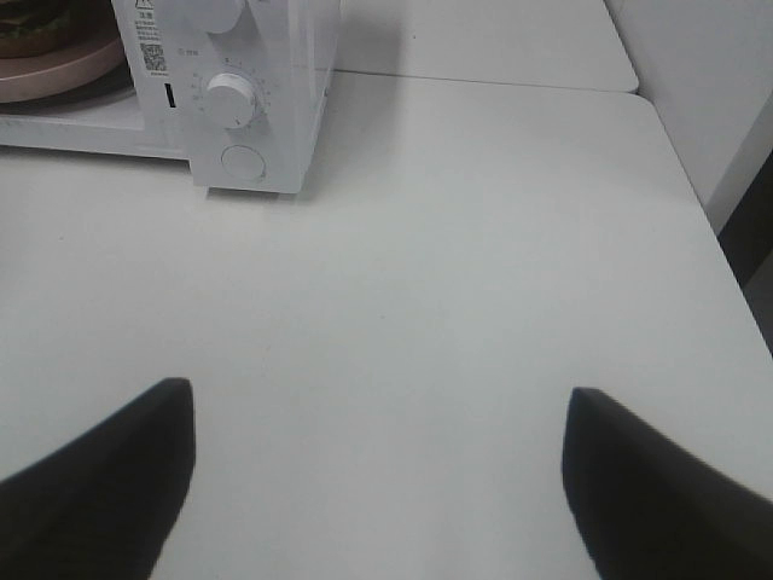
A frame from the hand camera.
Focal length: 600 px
Find the displacement vector from the gripper fingertips to the button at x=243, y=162, in centimeters, with components along the camera axes, x right, y down, z forward.

-11.8, -11.8, 37.6

pos of the knob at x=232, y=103 relative to cam, x right, y down, z forward, in centimeters

-11.3, -12.0, 44.1

